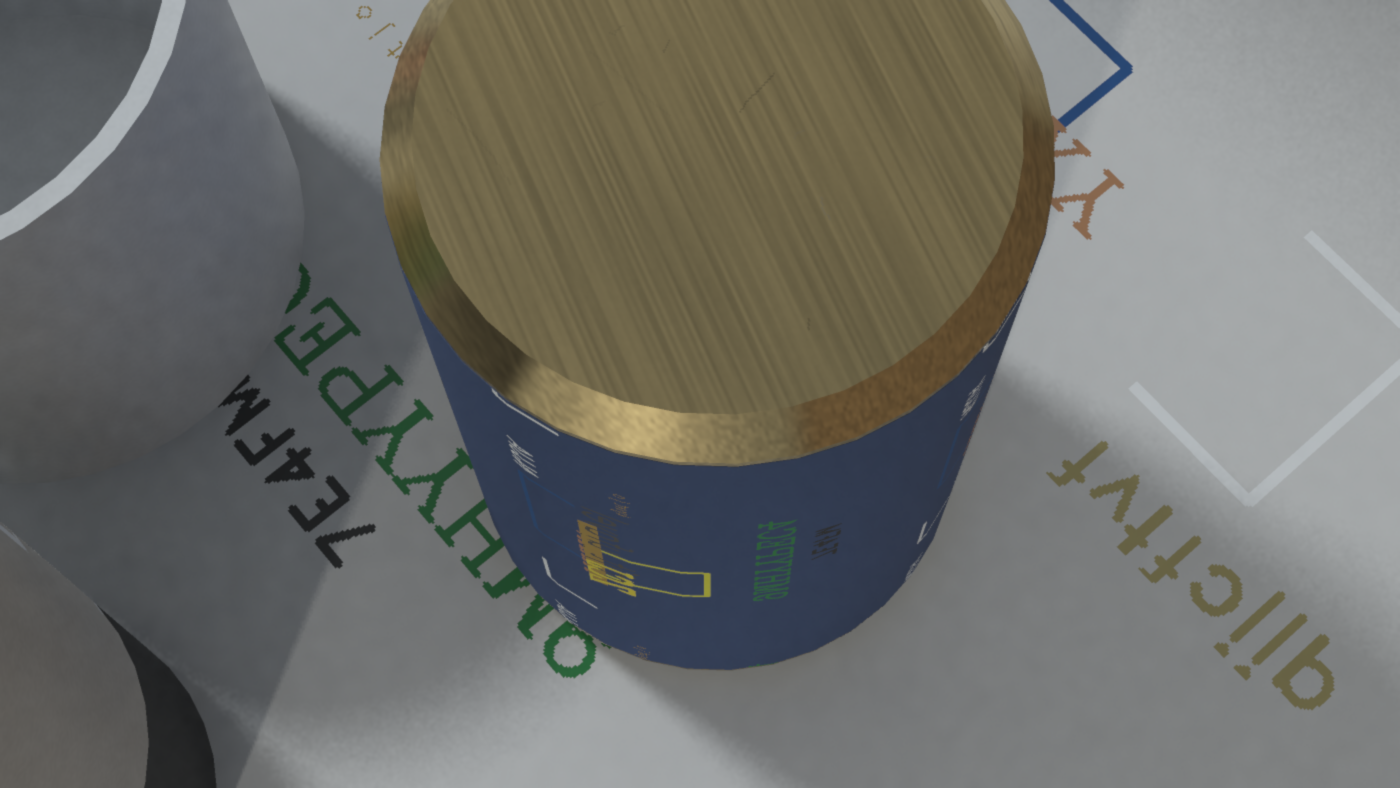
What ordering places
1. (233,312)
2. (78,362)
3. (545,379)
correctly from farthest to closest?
(233,312) > (78,362) > (545,379)

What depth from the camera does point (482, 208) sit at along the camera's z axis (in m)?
0.22

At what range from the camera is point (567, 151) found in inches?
8.76

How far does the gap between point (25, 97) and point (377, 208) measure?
0.06 meters

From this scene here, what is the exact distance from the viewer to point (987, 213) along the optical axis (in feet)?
0.72

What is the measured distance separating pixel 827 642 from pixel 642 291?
10.8cm

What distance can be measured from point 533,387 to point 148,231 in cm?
8.5

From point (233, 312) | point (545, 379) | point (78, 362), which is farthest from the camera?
point (233, 312)

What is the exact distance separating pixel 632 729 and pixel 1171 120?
0.443 ft

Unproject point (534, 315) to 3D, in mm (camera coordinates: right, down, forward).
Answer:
(-17, -8, 216)

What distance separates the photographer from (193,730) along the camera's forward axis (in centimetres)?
30.2

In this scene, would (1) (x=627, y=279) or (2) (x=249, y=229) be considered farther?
(2) (x=249, y=229)

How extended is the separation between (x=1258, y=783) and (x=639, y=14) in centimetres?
15.7

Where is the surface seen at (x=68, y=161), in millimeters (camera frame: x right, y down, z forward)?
(-104, -38, 340)

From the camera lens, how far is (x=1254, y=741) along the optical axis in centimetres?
31.1

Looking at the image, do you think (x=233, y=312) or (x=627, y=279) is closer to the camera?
(x=627, y=279)

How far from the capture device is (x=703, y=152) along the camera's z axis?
22.2cm

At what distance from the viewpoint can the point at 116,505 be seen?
12.77 inches

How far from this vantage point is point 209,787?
30.5 centimetres

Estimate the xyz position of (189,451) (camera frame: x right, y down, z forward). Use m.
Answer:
(-0.081, 0.009, 0.327)

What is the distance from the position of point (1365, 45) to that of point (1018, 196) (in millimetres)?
156

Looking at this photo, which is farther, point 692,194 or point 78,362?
point 78,362

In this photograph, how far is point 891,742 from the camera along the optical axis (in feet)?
1.02
